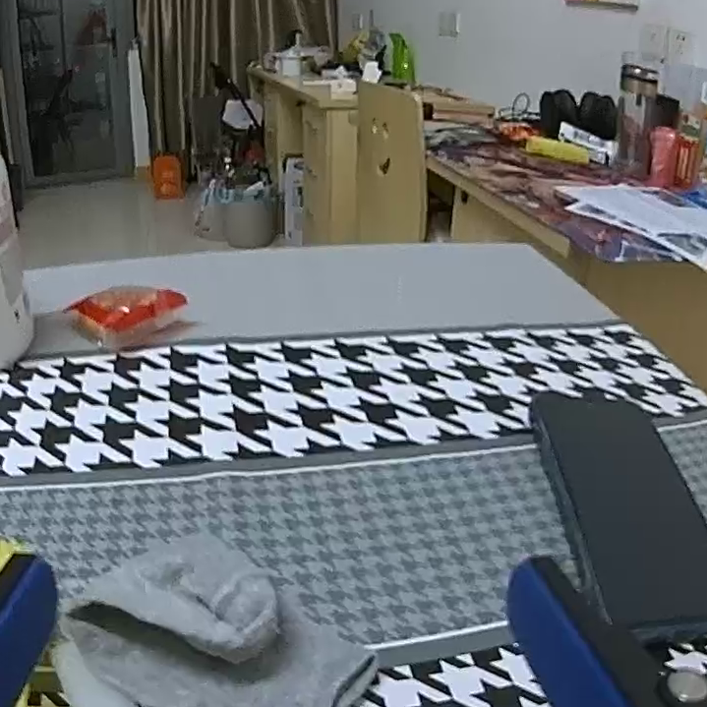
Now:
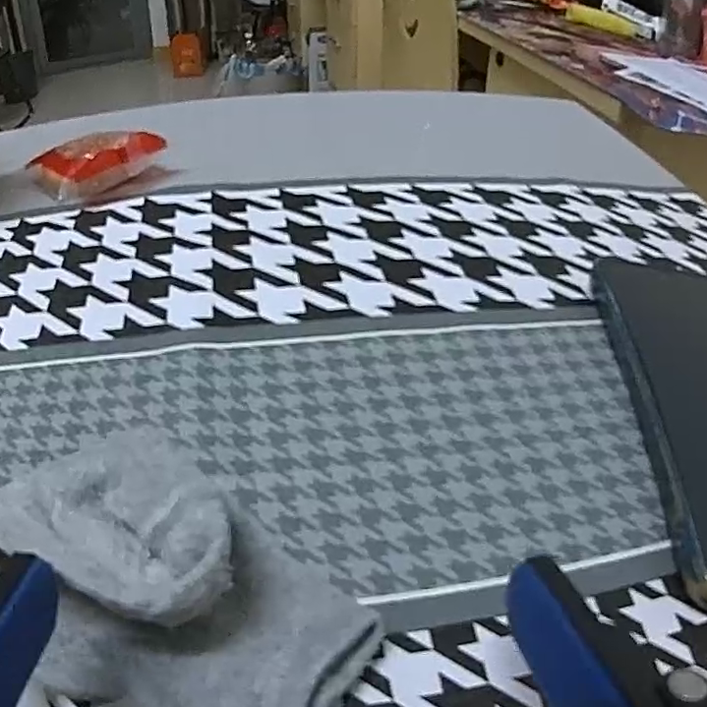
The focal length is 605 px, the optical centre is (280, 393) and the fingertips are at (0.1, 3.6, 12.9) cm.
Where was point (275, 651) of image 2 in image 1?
[308, 676]
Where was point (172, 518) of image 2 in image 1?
[235, 591]
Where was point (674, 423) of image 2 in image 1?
[586, 517]
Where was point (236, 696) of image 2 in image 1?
[284, 706]
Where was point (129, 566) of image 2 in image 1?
[203, 624]
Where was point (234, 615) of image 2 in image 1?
[274, 658]
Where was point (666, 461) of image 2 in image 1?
[579, 546]
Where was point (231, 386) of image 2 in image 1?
[257, 504]
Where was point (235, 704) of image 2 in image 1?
out of view
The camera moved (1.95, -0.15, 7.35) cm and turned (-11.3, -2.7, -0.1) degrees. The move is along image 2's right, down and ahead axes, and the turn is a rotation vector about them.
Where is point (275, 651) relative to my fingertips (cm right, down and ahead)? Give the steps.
Same point in image 1: (308, 676)
Lens distortion: too large to triangulate
Depth ≈ 13.0 cm
Right of the camera ≈ -0.1 cm
Down from the camera ≈ 5.9 cm
Offset = (right, down, depth) − fingertips = (-0.1, 5.9, 13.0) − (0.1, 3.6, 12.9) = (-0.2, 2.3, 0.1) cm
Is that point where the fingertips would close? no
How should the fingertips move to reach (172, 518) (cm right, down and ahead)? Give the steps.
Same point in image 1: (235, 591)
Lens distortion: small
Without the rotation = (235, 591) rotated by (11.3, 2.7, 0.1) degrees = (265, 465)
Disparity in x = 265 − 172 = 93 px
Pixels from centre = 265 − 280 = -15 px
Depth = (focal length × move right − pixels from centre × move ahead) / disparity = (605 × 1.95 − (-15) × 7.35) / 93 = (1179.75 − (-110.25)) / 93 = 1290 / 93 = 13.9 cm
Right of the camera = (x − centre x) × depth / focal length = (172 − 280) × 13.9 / 605 = -2.5 cm
Down from the camera = (y − centre y) × depth / focal length = (518 − 393) × 13.9 / 605 = 2.9 cm
Offset = (right, down, depth) − fingertips = (-2.5, 2.9, 13.9) − (0.1, 3.6, 12.9) = (-2.6, -0.7, 1.0) cm
Is that point where the fingertips would close? maybe
